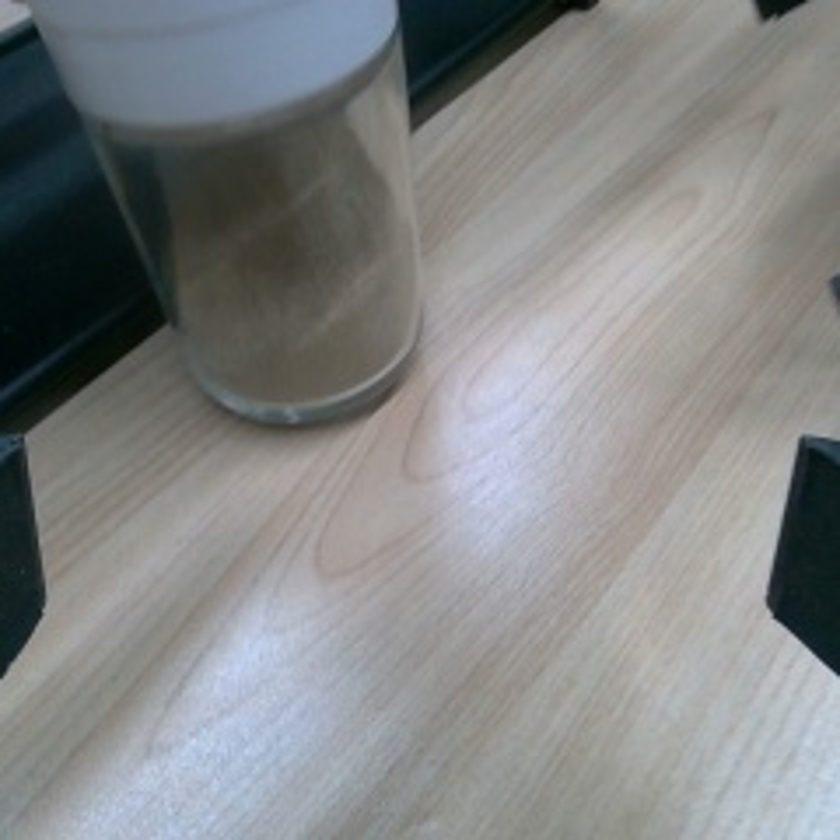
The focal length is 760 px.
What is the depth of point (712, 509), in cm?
15.1
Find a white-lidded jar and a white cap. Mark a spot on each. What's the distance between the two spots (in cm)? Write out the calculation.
White-lidded jar: at (239, 96), depth ~ 11.3 cm
White cap: at (169, 61), depth ~ 10.9 cm
Gap in the image plane ~ 1.0 cm
Depth gap = 11.3 - 10.9 = 0.4 cm
Distance = sqrt(gap in the image plane**2 + depth gap**2) = sqrt(1.0**2 + 0.4**2) = 1.1 cm
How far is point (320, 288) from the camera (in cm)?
14.8
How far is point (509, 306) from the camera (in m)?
0.20
